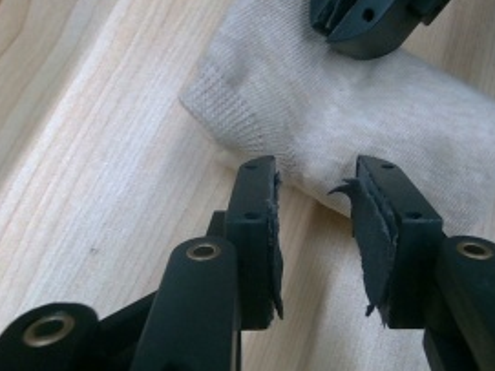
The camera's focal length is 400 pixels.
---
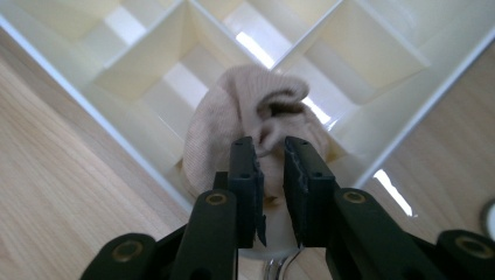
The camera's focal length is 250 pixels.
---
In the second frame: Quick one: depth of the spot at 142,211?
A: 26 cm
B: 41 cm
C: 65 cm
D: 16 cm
D

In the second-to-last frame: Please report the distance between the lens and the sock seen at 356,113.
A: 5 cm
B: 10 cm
B

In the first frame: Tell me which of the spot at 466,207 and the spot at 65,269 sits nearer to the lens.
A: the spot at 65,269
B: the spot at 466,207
B

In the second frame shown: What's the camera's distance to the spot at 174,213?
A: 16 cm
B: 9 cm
A

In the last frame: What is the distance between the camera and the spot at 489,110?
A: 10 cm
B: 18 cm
B

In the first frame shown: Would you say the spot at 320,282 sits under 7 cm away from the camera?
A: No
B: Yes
A

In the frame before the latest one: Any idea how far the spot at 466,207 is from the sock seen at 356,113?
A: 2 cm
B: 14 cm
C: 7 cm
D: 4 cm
D

